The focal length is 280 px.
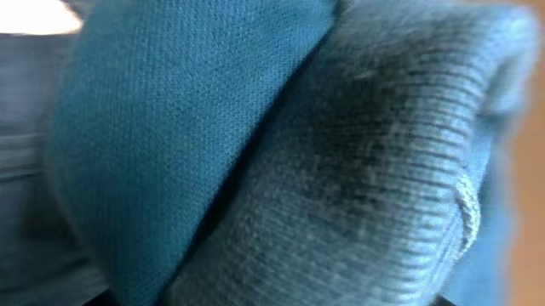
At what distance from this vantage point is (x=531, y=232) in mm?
269

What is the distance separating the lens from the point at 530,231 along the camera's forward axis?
10.60 inches

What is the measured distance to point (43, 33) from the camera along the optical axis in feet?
0.48

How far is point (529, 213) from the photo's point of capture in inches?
10.56
